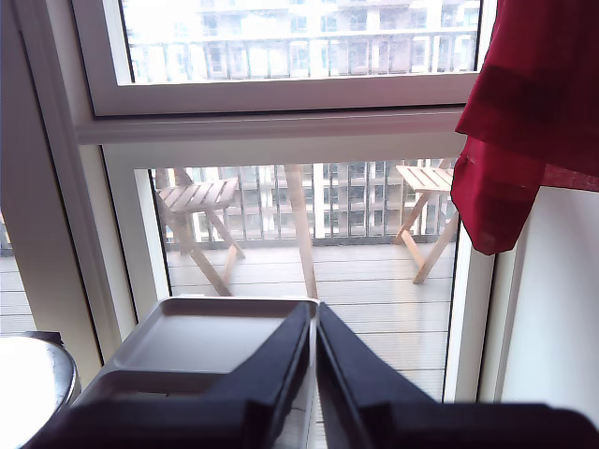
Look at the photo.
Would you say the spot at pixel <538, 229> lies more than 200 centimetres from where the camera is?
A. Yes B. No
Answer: B
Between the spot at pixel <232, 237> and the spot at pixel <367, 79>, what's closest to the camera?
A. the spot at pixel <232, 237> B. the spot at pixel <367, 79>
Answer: B
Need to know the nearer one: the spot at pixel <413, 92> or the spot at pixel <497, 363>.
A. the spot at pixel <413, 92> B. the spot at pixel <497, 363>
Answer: A
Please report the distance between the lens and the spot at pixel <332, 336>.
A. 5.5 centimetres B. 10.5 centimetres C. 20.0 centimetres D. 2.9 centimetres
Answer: B
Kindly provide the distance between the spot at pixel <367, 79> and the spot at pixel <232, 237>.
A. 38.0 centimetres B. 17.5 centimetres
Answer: A
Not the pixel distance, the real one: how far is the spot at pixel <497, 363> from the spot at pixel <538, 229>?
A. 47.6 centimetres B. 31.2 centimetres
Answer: B
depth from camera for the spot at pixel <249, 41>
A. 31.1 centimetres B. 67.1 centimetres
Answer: B
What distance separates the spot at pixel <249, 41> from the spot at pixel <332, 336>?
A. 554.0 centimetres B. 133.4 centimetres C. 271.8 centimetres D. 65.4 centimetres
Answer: D
